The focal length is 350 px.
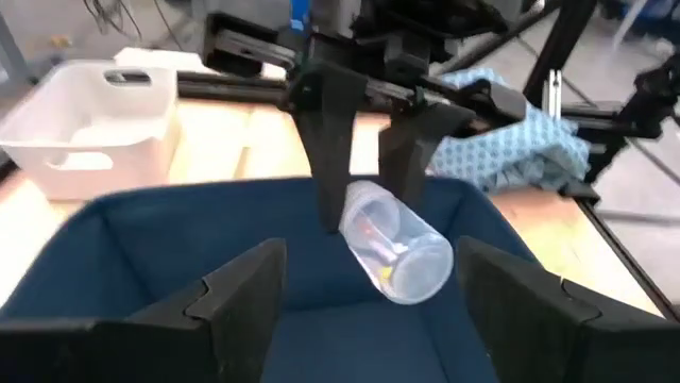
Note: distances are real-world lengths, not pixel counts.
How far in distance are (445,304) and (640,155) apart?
2896 millimetres

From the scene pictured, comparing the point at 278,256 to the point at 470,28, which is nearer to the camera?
the point at 278,256

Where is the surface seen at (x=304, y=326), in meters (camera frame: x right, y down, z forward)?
(-0.034, 0.115, 0.301)

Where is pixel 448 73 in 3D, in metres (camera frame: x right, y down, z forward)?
(0.168, -0.190, 0.542)

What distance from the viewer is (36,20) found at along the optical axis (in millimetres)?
2689

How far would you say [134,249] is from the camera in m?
0.23

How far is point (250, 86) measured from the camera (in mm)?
619

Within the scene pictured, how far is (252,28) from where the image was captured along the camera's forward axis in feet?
0.49

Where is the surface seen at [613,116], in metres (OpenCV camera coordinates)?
(0.542, -0.156, 0.681)

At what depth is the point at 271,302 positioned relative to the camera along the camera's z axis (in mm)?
92

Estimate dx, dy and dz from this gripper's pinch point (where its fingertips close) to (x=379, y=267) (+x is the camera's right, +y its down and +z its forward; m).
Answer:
(0.005, 0.010, 0.029)

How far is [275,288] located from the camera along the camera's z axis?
3.72 inches

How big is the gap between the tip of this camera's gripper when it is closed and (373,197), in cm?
6.2

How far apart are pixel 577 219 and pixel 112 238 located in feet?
1.73

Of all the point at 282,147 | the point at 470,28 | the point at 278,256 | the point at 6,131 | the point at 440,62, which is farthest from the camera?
the point at 282,147

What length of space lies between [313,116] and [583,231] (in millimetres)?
438

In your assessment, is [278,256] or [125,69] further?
[125,69]

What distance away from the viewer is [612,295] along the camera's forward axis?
37.3cm

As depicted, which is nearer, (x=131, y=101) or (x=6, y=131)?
(x=6, y=131)

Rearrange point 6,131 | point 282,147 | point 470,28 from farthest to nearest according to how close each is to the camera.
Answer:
point 282,147
point 6,131
point 470,28

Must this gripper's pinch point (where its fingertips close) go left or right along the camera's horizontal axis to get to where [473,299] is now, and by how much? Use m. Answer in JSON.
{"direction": "right", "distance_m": 0.026}

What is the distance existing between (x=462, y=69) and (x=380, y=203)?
1.614 ft

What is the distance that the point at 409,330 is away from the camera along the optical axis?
12.15 inches

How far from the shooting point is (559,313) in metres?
0.06

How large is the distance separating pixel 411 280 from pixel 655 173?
2892 millimetres

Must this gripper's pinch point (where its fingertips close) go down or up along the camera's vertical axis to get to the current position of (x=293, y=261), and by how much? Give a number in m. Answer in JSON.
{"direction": "down", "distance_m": 0.033}

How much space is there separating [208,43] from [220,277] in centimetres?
11.6
